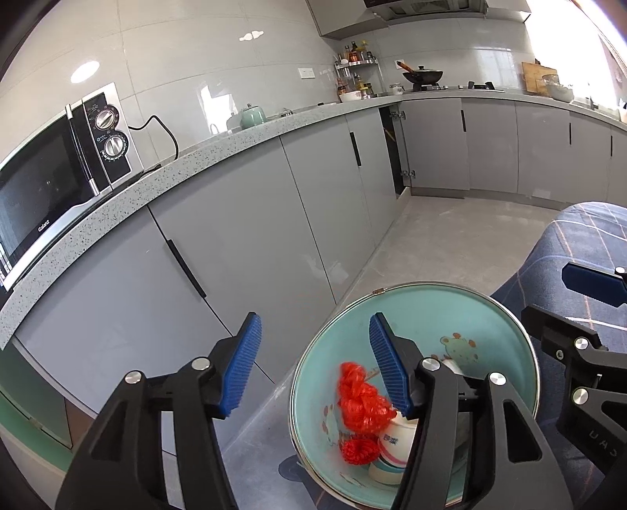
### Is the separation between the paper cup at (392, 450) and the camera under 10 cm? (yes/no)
no

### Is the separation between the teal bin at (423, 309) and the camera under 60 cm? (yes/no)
yes

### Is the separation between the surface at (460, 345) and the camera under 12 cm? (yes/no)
no

